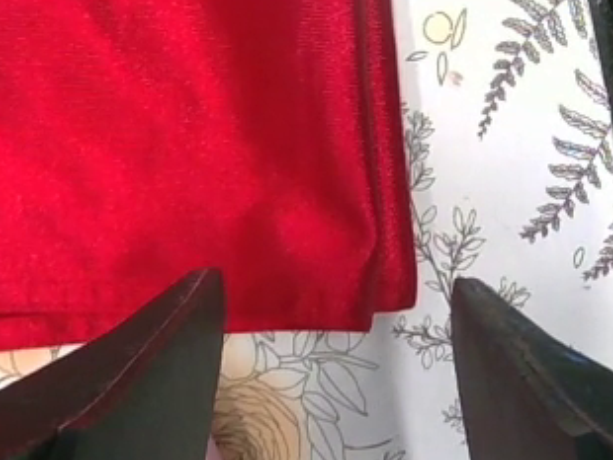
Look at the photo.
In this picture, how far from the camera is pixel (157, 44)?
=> 17.6 centimetres.
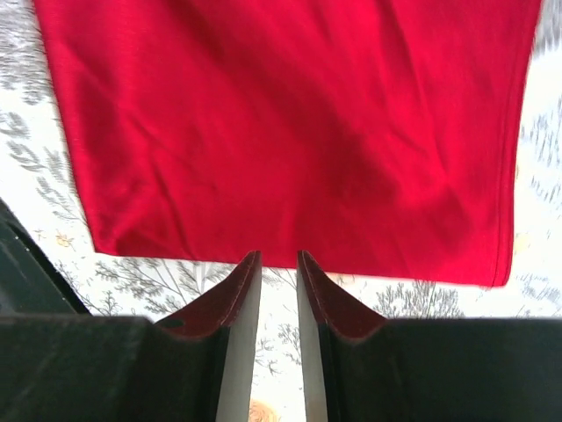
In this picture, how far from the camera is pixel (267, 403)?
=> 25.9 centimetres.
